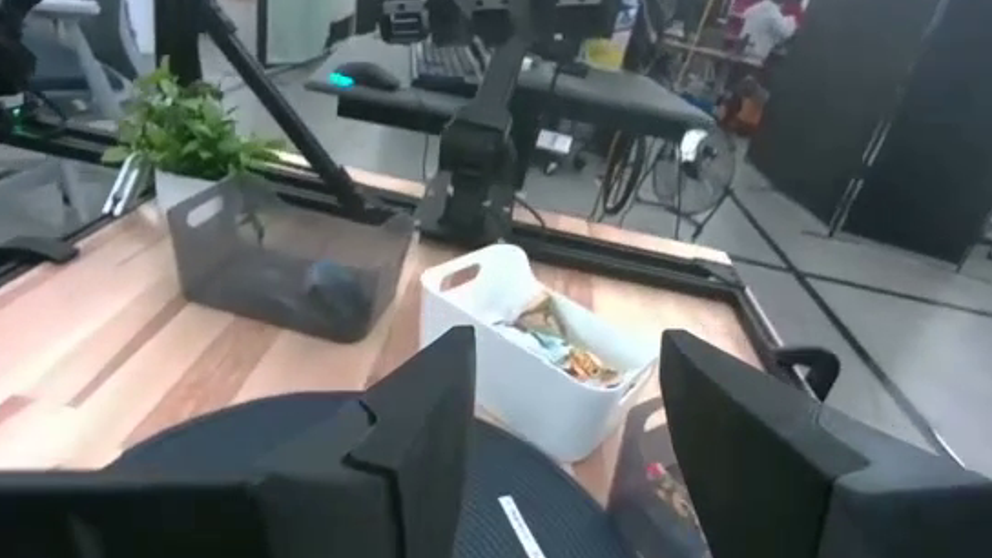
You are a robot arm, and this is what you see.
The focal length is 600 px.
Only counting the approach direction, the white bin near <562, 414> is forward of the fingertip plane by 27.4 cm.
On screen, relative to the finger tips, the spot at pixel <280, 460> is lower.
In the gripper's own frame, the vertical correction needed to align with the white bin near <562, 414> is 21.5 cm down.
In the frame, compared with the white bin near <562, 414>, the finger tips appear higher.
